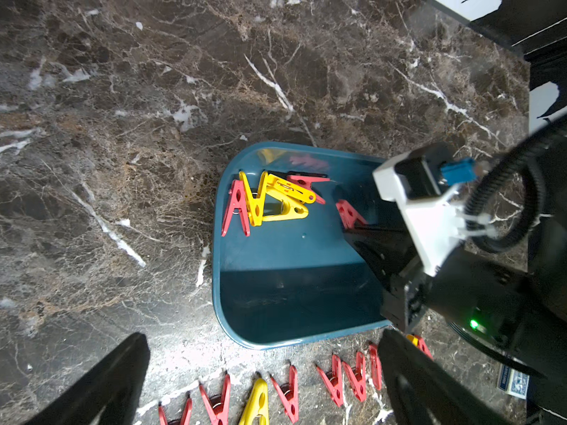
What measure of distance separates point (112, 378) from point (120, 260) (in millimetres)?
165

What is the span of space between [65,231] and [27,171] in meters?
0.05

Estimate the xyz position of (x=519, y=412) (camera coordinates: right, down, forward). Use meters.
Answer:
(0.472, 0.379, 0.542)

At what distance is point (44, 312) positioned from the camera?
0.18 metres

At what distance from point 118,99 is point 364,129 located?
29.7cm

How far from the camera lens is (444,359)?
0.43 meters

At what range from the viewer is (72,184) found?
0.19m

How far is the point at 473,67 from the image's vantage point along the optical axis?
468 mm

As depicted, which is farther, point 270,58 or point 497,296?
point 270,58

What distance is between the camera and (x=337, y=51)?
1.048 feet

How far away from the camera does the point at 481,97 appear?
48.2 centimetres

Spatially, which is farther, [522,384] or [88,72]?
[522,384]

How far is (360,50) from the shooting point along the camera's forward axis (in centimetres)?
33.9

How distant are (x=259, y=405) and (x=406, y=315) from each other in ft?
0.58

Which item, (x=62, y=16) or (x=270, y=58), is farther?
(x=270, y=58)

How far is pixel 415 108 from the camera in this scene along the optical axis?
39.4 centimetres

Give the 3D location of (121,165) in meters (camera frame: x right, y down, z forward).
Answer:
(-0.148, -0.040, 0.203)
